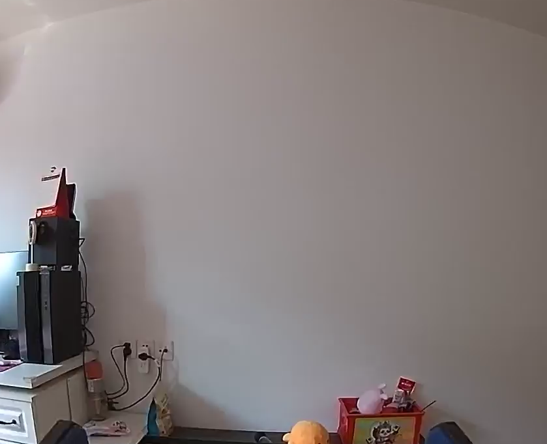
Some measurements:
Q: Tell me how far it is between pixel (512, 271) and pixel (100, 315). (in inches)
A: 76.0
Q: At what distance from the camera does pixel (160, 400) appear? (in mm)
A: 1446
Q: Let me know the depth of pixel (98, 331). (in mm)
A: 1629
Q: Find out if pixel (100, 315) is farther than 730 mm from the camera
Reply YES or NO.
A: YES.
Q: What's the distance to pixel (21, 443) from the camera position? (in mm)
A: 1042
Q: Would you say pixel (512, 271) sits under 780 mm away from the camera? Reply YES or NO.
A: NO.
